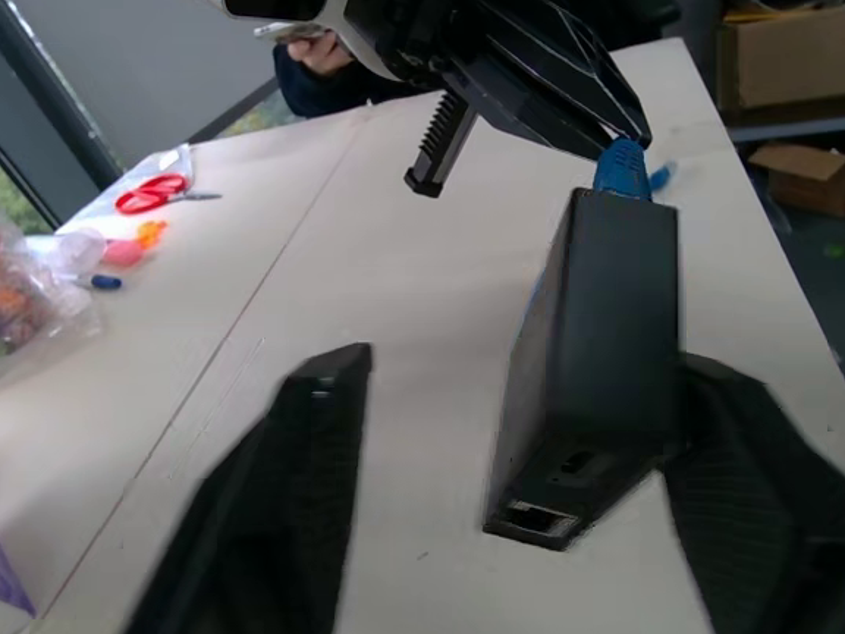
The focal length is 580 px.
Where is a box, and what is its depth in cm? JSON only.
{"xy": [593, 352], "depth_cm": 8.1}
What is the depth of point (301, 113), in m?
0.817
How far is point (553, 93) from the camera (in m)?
0.140
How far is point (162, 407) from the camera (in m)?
0.370
